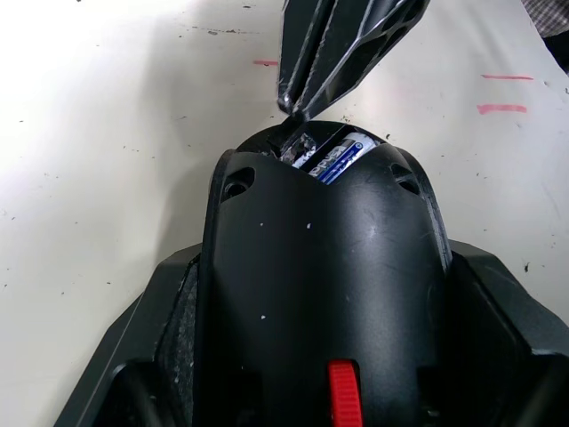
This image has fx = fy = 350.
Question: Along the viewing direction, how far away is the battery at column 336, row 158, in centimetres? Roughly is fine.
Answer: 9 cm

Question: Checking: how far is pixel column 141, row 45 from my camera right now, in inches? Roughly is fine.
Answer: 6 in

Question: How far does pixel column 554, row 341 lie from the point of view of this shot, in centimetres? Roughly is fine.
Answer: 6 cm

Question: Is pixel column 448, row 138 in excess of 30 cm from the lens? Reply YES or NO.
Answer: NO

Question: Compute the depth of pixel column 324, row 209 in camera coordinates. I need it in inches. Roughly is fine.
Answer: 3 in

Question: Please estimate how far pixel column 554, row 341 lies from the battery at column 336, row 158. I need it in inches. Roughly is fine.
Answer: 2 in

